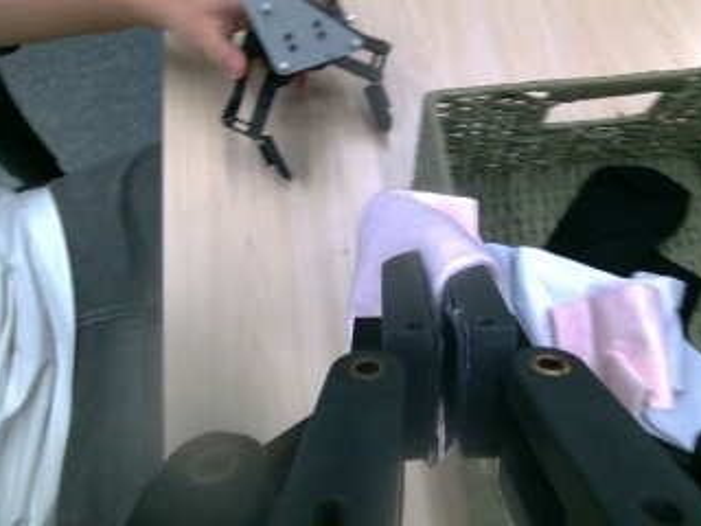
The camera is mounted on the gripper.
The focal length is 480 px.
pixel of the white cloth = column 553, row 277
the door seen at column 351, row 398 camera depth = Not in view
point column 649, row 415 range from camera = 30.8 cm
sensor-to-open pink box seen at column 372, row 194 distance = Open pink box not found
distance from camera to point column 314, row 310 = 37.8 cm
